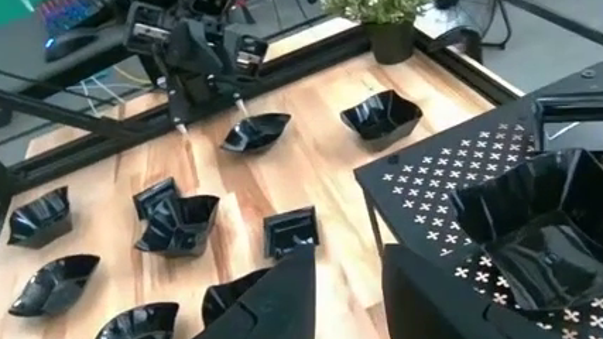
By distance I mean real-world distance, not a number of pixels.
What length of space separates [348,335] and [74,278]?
0.345m

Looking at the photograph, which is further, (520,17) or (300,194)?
(520,17)

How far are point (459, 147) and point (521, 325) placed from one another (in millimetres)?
283

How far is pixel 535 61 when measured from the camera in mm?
2098

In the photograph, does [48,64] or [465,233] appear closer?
[465,233]

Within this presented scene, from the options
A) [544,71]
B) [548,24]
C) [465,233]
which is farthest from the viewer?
[548,24]

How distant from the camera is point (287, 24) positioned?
3.194m

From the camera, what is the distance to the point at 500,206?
0.878ft

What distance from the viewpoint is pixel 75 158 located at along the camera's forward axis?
2.531ft

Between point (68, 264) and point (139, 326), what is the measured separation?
0.555ft

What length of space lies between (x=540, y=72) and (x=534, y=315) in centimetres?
209.4

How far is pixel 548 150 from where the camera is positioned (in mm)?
298

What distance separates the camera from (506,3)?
8.530ft

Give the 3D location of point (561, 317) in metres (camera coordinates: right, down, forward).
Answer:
(0.129, 0.073, 0.222)

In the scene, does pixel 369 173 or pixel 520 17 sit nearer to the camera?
pixel 369 173

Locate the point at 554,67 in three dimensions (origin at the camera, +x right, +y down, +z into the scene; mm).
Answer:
(1135, -459, 2033)

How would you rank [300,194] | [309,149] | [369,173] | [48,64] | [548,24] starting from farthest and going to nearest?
[548,24] → [48,64] → [309,149] → [300,194] → [369,173]

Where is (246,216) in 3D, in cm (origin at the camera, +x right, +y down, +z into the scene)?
(-6.8, 5.9, 57.0)

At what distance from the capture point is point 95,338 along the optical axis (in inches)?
17.96

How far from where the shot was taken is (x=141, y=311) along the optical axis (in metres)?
0.463

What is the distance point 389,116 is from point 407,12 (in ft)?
0.502

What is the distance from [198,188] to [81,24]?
694 millimetres

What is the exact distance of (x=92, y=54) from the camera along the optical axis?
3.374 ft
